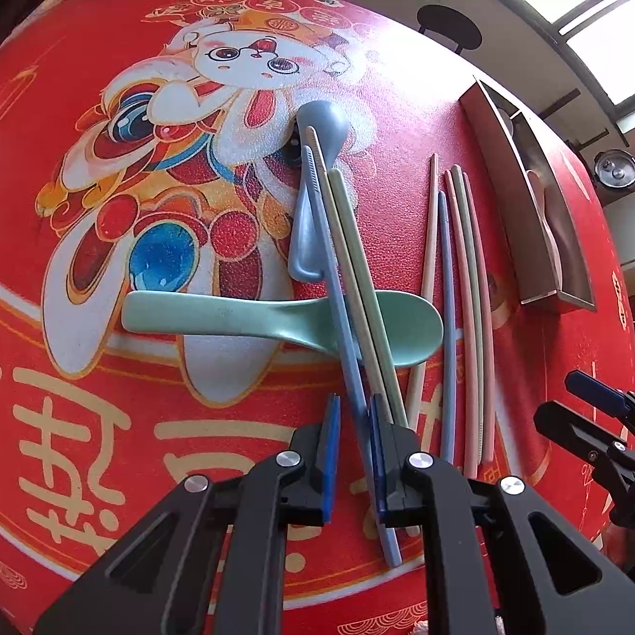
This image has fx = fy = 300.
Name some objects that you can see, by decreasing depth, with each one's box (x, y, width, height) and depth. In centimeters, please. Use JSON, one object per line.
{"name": "pink spoon", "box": [526, 169, 37, 120], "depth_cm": 25.8}
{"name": "beige chopstick", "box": [450, 165, 35, 298], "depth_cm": 21.1}
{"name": "pink chopstick", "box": [463, 173, 32, 292], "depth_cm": 16.7}
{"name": "pink chopstick", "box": [445, 170, 37, 308], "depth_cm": 16.1}
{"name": "blue chopstick", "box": [438, 190, 19, 274], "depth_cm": 15.4}
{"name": "beige chopstick", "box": [405, 153, 34, 278], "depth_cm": 15.4}
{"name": "green spoon", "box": [122, 290, 321, 77], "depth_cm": 14.2}
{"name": "blue spoon", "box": [288, 101, 62, 182], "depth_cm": 13.1}
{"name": "blue chopstick", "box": [302, 145, 100, 423], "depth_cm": 12.2}

